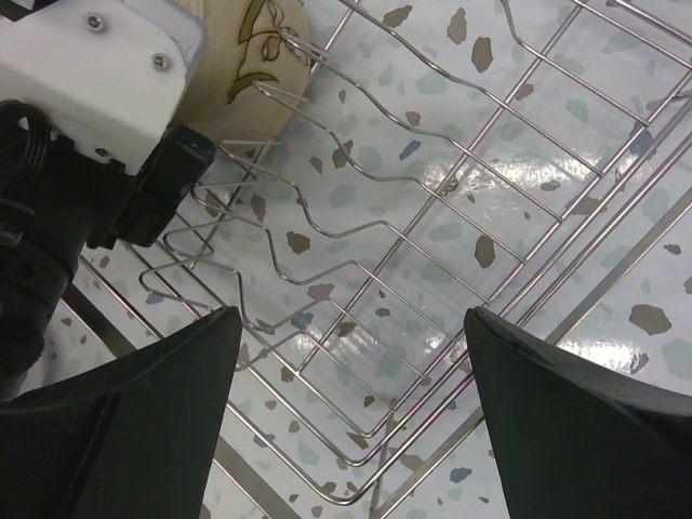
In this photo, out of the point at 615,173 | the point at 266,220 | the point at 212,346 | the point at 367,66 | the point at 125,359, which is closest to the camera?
the point at 125,359

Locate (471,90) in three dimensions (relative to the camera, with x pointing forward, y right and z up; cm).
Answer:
(25.9, 7.2, 10.8)

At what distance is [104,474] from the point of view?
7.2cm

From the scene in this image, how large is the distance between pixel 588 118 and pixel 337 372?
0.742 feet

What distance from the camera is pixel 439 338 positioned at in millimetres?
279

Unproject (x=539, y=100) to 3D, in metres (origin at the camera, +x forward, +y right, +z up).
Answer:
(0.248, 0.108, 0.098)

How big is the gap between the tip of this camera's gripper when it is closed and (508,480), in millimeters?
69

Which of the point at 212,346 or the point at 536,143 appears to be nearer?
the point at 212,346

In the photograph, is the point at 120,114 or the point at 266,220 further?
the point at 266,220

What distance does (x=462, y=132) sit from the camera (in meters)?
0.263

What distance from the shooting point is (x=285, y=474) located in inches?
12.85

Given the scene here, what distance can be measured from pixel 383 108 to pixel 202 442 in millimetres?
227

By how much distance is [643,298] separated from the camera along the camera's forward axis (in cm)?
23.9

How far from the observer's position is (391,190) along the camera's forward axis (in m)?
0.281

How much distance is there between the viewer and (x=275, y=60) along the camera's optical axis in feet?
0.763

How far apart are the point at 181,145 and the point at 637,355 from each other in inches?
10.61

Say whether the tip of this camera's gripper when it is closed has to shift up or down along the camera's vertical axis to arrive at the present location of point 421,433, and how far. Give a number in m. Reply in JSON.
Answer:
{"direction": "down", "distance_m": 0.094}

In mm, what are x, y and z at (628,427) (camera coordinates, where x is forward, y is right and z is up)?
(61, 40, -24)

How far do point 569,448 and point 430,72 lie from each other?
244 mm

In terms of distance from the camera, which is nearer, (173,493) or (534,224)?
(173,493)

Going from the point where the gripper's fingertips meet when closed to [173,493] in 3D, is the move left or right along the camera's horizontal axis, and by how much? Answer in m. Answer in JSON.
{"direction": "left", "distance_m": 0.041}

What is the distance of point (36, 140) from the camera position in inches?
5.40

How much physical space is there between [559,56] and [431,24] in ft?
0.259

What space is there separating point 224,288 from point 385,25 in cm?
21.8

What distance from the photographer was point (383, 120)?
279mm

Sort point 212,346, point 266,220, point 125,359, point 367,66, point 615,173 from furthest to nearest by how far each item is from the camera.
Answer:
1. point 266,220
2. point 367,66
3. point 615,173
4. point 212,346
5. point 125,359

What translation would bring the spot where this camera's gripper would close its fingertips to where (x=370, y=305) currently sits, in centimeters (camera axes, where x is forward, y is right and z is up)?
(14.3, 1.2, -0.9)
